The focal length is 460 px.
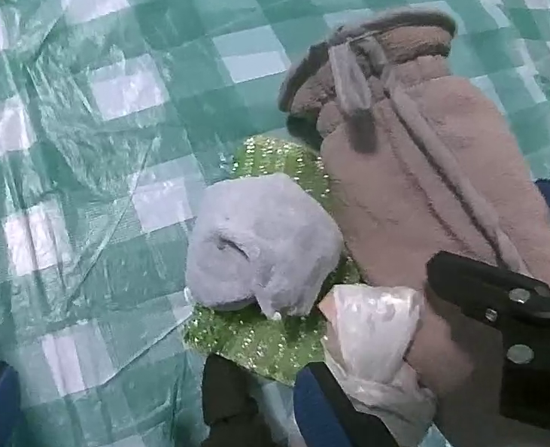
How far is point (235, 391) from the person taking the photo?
0.179m

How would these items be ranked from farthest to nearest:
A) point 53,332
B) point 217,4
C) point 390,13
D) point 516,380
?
point 217,4, point 53,332, point 390,13, point 516,380

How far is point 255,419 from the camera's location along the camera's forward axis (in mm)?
181

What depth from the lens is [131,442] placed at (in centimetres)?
19.1

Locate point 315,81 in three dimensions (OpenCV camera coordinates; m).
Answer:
(0.019, -0.060, 0.191)

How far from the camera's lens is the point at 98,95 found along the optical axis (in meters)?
0.213

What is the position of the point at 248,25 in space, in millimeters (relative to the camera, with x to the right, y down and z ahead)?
(-10, -110, 242)

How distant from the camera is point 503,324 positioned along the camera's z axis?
0.125m

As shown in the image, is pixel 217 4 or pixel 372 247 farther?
pixel 217 4

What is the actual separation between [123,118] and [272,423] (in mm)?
167

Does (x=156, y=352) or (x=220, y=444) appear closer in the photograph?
(x=220, y=444)

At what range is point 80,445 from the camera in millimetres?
184

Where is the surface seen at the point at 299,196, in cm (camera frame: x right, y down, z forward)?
(1.0, -1.1, 18.2)

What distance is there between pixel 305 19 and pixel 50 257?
7.59 inches

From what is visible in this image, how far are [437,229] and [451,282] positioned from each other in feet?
0.106

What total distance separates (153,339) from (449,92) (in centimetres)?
16.8

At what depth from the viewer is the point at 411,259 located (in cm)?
19.1

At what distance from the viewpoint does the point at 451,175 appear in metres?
0.170

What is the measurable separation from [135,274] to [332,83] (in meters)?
0.122

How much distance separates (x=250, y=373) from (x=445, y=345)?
9.1 cm

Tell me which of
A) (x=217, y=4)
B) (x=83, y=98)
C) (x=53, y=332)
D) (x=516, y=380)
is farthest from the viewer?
(x=217, y=4)

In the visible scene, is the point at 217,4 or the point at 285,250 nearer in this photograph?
the point at 285,250

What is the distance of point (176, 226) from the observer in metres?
0.213
